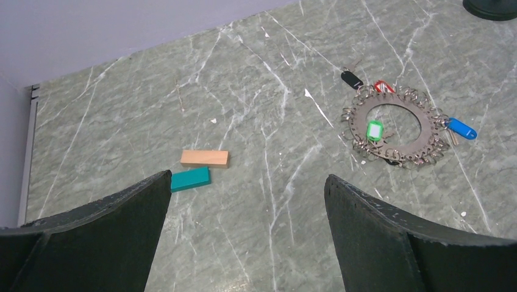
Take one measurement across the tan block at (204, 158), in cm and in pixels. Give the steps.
Physical size ≈ 7.7 cm
Edge pixels: (181, 158), (228, 159)
Apparent size = √((228 - 181)² + (159 - 158)²) = 47 px
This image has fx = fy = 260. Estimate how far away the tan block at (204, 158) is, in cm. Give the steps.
Depth = focal length · physical size / apparent size = 260 · 7.7 / 47 = 42.6 cm
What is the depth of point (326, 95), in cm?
47.9
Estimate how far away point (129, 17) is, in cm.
54.0
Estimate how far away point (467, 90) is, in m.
0.46
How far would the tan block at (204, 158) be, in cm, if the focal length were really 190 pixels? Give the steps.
Depth = focal length · physical size / apparent size = 190 · 7.7 / 47 = 31.1 cm
